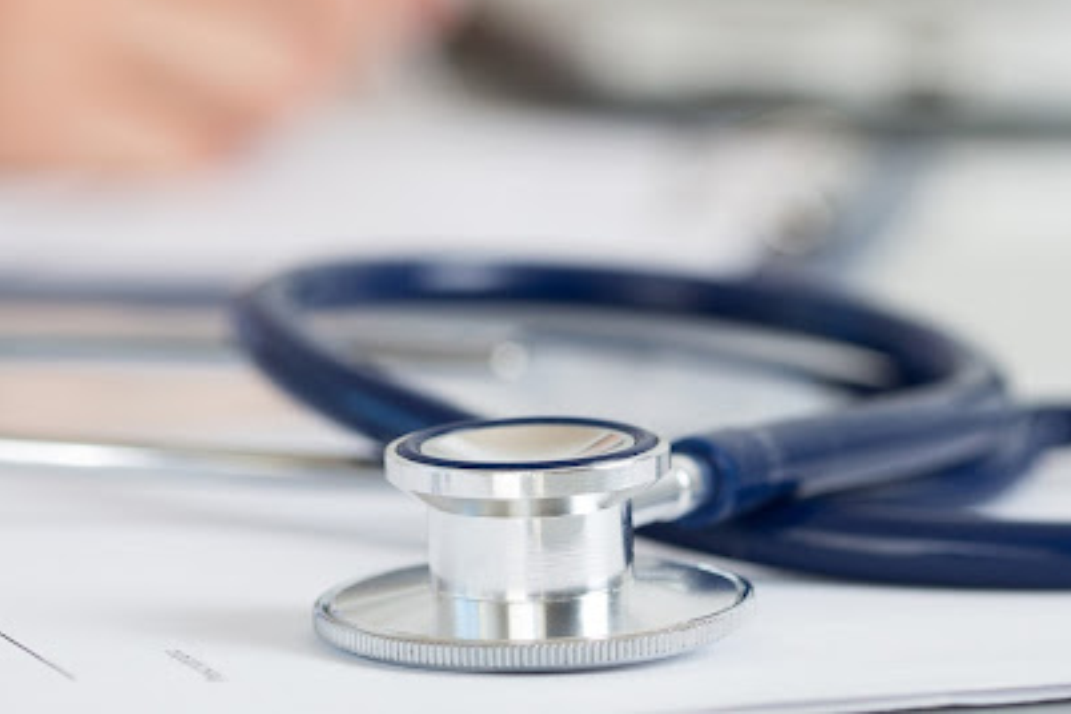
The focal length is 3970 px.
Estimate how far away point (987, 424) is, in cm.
47.9
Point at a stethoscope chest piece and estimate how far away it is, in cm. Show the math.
Position in the image: (534, 558)
Endpoints: (315, 606), (741, 579)
Apparent size = √((741 - 315)² + (606 - 579)²) = 427 px
True size ≈ 4.5 cm
Distance from the camera = focal length × true size / apparent size = 3970 × 4.5 / 427 = 41.8 cm
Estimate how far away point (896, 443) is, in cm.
46.3
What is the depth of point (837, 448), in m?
0.454
